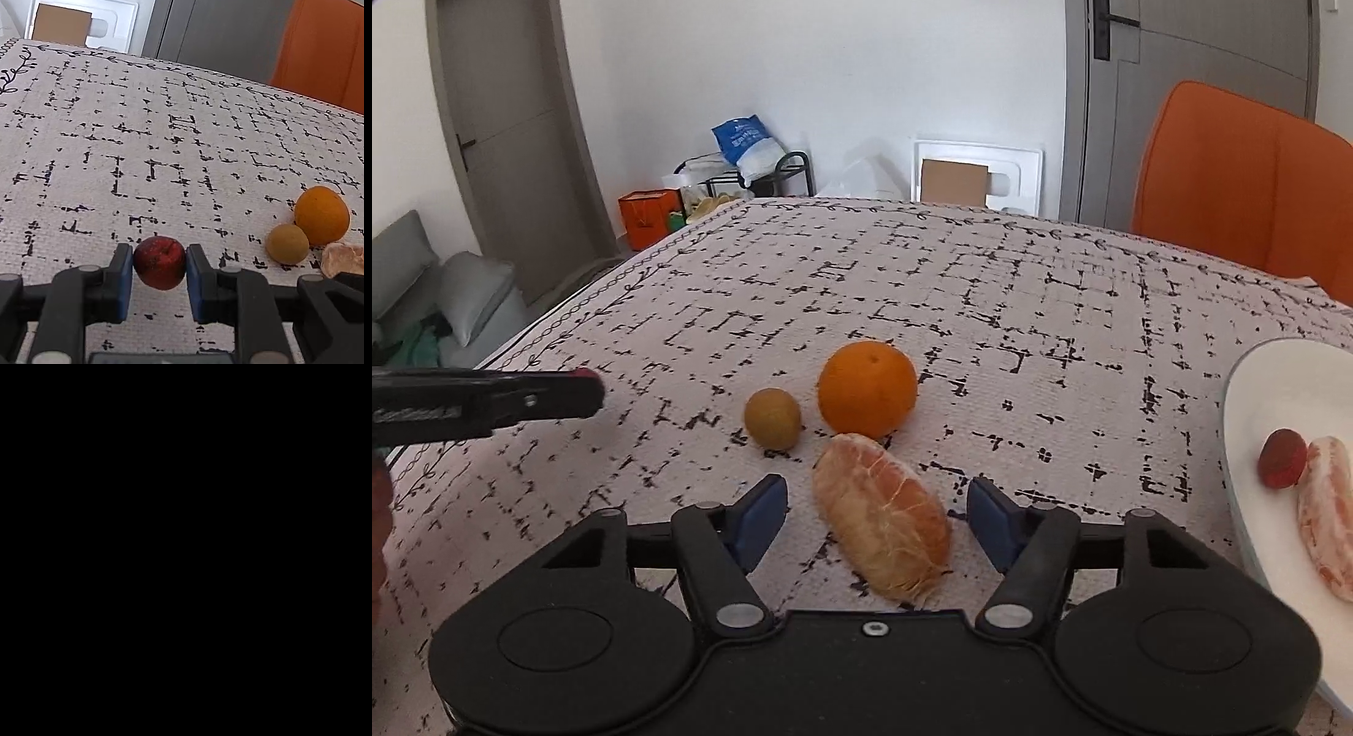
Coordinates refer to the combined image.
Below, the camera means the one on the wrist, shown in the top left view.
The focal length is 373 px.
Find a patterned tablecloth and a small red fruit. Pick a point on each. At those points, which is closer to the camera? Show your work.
Patterned tablecloth: at (75, 151), depth: about 25.9 cm
Small red fruit: at (159, 262), depth: about 13.4 cm
Compare the depths: 13.4 < 25.9
Answer: small red fruit
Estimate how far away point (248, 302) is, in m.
0.083
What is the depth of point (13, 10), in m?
1.479
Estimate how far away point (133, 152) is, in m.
0.273
